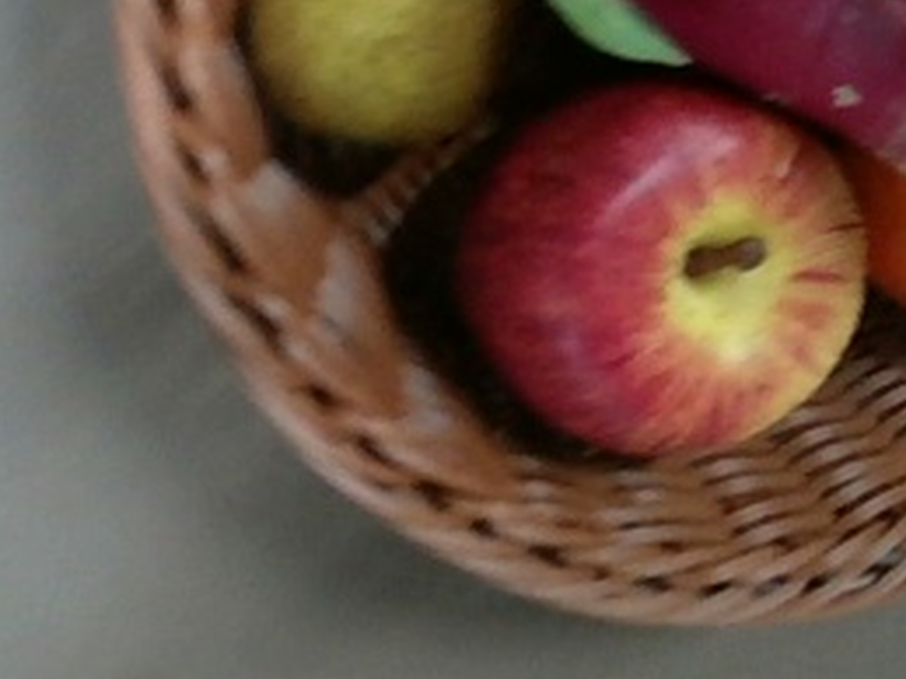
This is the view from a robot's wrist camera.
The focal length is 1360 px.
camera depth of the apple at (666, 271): 23.6 cm
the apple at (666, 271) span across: 7.0 cm
